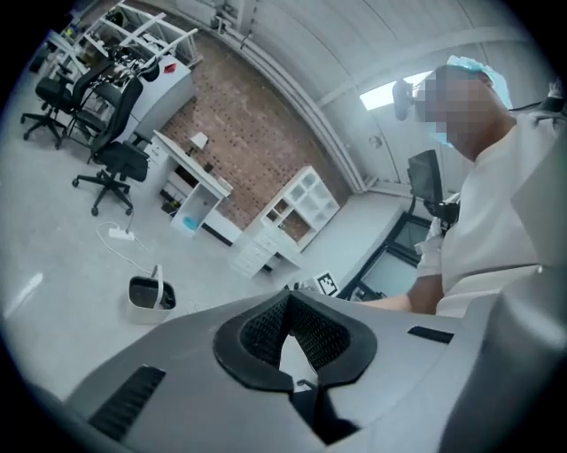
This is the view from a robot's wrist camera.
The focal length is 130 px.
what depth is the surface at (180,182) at 1.54 meters.
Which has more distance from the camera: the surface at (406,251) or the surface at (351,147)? The surface at (351,147).
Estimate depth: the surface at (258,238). 1.67 meters.
